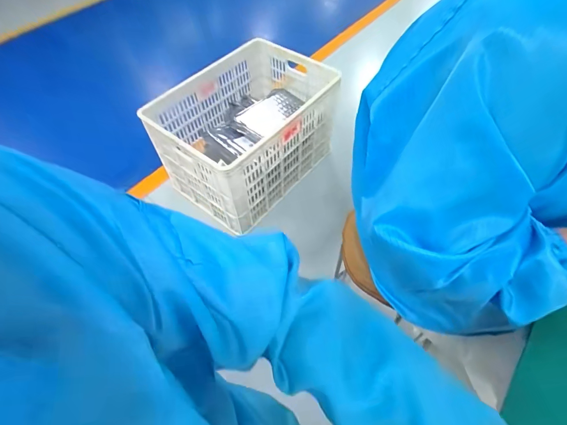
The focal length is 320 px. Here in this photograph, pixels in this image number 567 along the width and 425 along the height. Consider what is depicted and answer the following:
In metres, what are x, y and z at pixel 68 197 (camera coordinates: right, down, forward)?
(-0.127, -0.009, 0.192)

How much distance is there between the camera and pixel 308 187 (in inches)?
61.60

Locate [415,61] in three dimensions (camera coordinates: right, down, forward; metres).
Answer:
(0.140, -0.161, 0.345)

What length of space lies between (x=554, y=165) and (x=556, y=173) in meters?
0.01

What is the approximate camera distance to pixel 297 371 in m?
0.28

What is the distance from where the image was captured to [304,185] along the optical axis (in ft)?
5.12

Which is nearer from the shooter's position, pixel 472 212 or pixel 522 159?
pixel 522 159

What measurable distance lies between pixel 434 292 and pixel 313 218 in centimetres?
119.5

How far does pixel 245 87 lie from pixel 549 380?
57.97 inches

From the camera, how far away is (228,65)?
1350 millimetres

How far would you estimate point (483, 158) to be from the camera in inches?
11.57

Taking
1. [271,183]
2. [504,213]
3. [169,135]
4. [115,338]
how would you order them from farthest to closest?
[271,183] > [169,135] > [504,213] > [115,338]

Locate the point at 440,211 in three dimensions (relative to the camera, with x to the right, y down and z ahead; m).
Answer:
(0.162, -0.001, 0.336)

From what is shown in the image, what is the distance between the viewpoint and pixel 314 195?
5.147 ft

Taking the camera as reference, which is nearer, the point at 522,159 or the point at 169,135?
the point at 522,159

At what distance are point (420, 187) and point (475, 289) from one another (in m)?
0.14

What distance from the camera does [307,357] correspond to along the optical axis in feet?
0.88

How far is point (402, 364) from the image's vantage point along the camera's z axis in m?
0.25

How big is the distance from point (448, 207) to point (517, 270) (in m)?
0.11

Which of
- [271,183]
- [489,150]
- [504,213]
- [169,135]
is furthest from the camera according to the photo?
[271,183]

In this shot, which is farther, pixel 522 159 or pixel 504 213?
pixel 504 213

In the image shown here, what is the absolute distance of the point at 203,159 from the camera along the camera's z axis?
3.390ft

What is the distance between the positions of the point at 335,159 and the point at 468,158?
1235 mm
